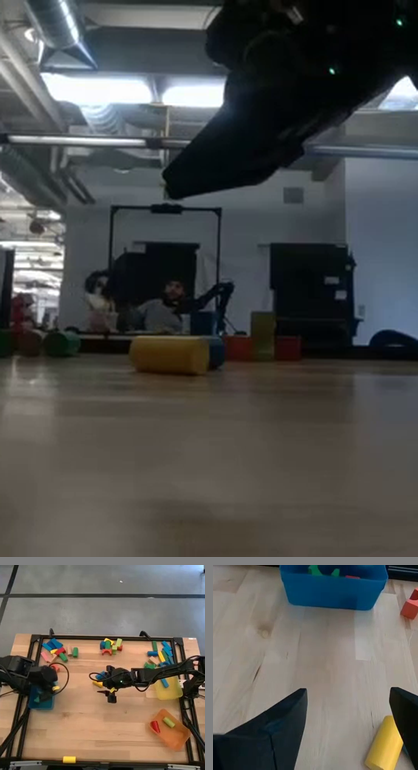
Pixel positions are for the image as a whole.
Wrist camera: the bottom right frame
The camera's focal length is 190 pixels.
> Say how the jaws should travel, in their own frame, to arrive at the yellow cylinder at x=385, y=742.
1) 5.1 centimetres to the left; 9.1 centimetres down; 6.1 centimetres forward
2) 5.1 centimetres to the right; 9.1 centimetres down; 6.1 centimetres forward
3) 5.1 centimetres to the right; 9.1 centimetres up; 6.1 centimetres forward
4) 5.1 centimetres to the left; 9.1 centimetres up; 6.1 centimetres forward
2)
